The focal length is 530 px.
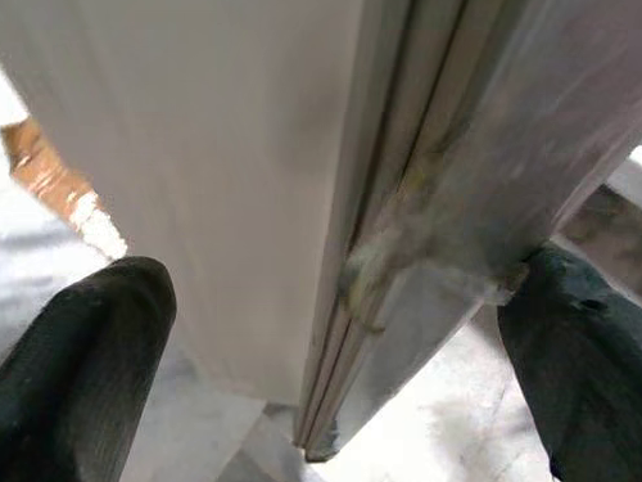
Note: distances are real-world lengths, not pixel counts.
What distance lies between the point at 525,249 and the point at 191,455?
0.659 metres

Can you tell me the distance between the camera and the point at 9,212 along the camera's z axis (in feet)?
2.640

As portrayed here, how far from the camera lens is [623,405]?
67mm

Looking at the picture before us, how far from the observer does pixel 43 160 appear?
0.846 meters

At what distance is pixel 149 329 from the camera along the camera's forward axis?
0.087m

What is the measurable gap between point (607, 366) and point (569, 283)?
18 mm

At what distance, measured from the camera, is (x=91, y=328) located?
2.66 inches

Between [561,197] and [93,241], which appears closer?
[561,197]

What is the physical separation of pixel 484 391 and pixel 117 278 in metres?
0.695

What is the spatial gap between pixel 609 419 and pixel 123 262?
0.077m

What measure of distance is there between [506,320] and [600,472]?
0.025 metres

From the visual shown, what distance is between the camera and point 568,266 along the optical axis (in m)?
0.082

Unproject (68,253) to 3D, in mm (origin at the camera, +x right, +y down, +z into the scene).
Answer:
(-380, 19, 772)

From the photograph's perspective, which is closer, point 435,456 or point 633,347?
point 633,347

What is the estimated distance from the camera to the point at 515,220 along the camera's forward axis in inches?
3.31

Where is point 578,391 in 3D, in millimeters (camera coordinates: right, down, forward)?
(32, 19, 66)

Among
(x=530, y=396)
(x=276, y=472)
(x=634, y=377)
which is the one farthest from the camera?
(x=276, y=472)

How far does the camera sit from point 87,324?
0.068m

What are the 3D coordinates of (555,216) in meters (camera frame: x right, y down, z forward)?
(0.037, -0.004, 0.085)

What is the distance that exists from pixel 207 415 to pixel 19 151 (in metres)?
0.545

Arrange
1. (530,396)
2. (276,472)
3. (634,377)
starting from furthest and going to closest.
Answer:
(276,472)
(530,396)
(634,377)

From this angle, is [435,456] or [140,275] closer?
[140,275]

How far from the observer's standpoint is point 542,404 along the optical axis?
8.2cm
